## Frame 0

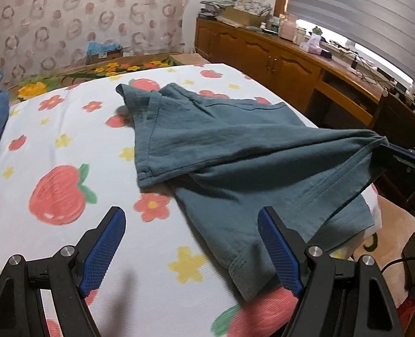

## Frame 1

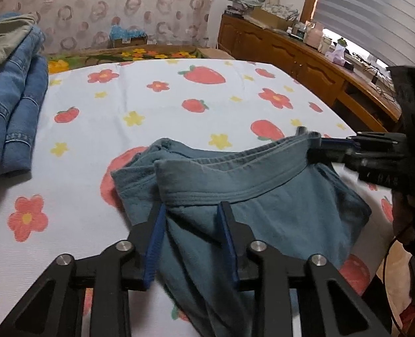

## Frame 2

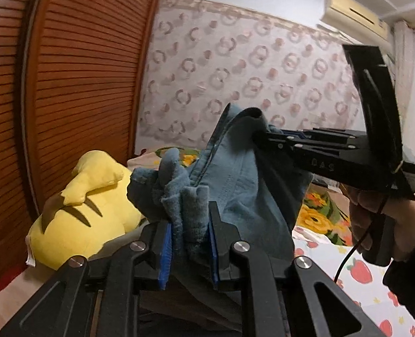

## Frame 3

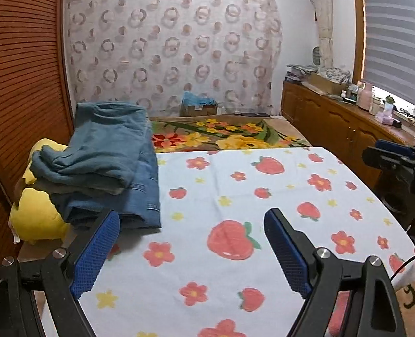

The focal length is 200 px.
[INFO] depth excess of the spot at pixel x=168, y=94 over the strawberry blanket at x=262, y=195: 1.591 metres.
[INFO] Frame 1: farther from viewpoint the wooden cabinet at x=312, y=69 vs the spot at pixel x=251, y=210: The wooden cabinet at x=312, y=69.
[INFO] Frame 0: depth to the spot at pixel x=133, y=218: 0.174 metres.
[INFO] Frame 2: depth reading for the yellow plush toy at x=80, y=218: 0.353 metres.
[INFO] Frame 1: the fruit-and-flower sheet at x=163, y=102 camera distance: 0.257 metres.
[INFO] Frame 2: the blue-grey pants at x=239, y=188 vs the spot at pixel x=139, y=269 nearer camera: The spot at pixel x=139, y=269.
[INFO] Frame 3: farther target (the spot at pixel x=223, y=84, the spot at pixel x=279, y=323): The spot at pixel x=223, y=84.
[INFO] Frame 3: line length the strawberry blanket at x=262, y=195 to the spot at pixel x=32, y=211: 0.559 metres.
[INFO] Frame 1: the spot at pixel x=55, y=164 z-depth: 0.158 metres.
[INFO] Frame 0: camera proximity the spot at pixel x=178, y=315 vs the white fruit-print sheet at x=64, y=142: The spot at pixel x=178, y=315.
